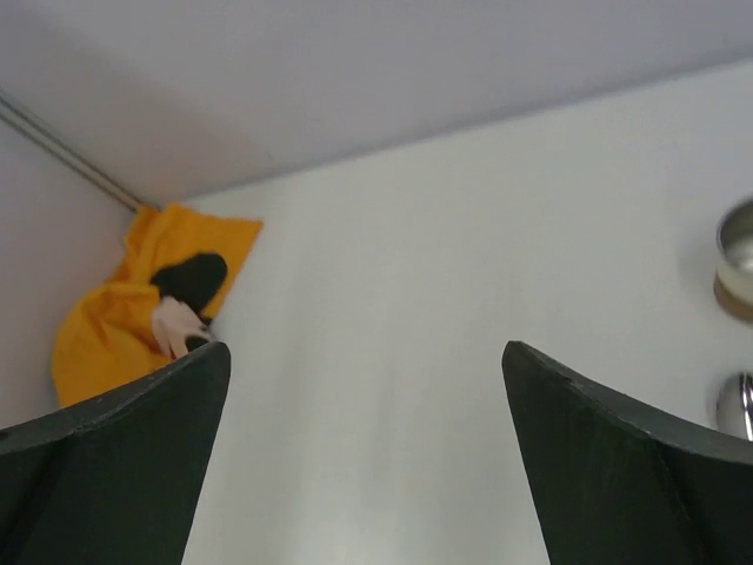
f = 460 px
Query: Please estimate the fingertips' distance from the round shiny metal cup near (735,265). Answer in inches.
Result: 12.1 in
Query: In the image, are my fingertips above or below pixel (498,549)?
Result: above
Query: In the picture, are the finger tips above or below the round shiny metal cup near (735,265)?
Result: below
